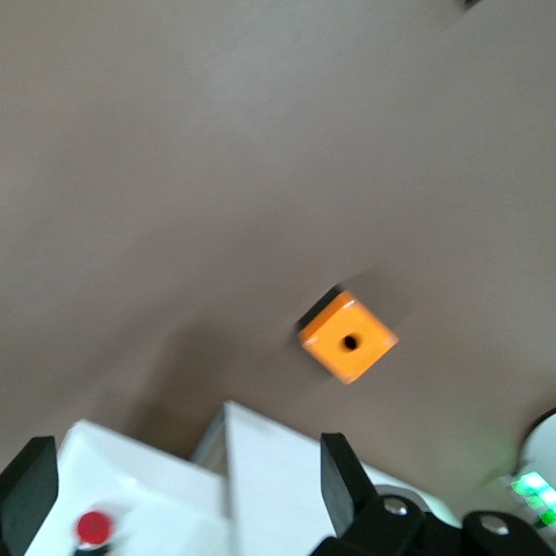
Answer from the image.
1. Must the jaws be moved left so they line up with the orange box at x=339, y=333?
no
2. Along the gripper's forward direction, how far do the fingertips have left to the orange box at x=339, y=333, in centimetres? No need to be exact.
34 centimetres
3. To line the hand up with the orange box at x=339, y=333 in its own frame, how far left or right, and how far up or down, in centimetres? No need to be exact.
right 15 centimetres, down 4 centimetres
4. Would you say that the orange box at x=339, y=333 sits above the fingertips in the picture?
yes
